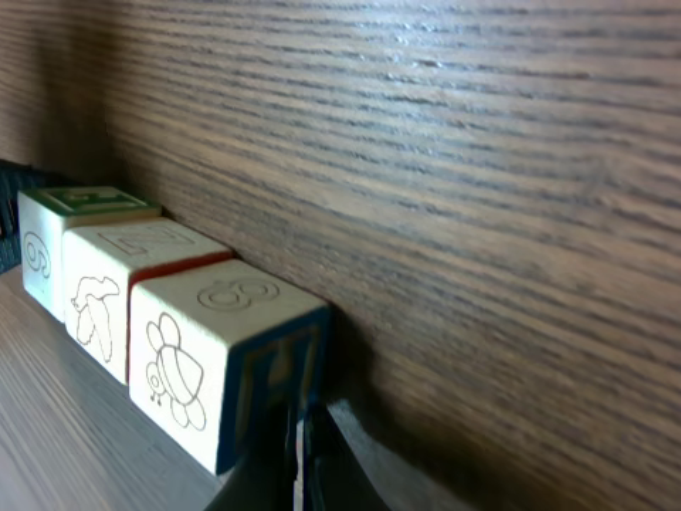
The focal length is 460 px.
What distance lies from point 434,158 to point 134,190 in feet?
0.320

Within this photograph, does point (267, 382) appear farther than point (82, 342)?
No

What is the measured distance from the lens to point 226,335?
79mm

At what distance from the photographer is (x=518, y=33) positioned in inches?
2.76

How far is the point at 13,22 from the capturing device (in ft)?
0.547

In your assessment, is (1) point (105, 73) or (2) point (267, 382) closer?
(2) point (267, 382)

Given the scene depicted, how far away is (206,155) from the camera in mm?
115

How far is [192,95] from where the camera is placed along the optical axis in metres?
0.114

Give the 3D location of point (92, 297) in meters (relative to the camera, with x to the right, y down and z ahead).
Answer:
(-0.057, 0.010, 0.100)

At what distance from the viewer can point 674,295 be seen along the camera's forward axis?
0.214 ft

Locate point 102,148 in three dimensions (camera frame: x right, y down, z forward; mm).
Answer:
(-77, -35, 143)

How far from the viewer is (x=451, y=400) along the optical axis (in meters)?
0.087

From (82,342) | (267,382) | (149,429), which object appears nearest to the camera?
(267,382)

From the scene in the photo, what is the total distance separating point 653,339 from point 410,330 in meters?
0.037

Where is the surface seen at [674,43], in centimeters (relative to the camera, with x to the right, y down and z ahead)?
(4.1, -2.6, 6.1)

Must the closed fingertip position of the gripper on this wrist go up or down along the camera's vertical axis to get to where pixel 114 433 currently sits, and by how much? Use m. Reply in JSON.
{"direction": "down", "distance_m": 0.036}

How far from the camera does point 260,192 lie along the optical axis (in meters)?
0.106

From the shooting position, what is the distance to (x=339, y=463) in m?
0.067

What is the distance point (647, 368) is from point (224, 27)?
0.340ft

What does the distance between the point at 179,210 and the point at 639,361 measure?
0.352ft

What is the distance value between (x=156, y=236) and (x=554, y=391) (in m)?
0.091

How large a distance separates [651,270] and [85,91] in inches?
6.22

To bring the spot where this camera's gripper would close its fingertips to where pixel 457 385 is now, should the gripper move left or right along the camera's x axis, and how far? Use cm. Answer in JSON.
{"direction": "right", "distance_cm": 3.0}

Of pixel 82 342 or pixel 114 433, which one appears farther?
pixel 114 433

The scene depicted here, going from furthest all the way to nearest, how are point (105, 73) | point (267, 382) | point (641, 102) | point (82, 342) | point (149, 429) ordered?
1. point (149, 429)
2. point (105, 73)
3. point (82, 342)
4. point (267, 382)
5. point (641, 102)

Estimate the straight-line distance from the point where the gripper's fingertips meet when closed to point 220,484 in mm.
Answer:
61

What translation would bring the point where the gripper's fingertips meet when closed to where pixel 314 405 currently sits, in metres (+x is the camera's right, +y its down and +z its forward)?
(0.004, -0.006, -0.006)
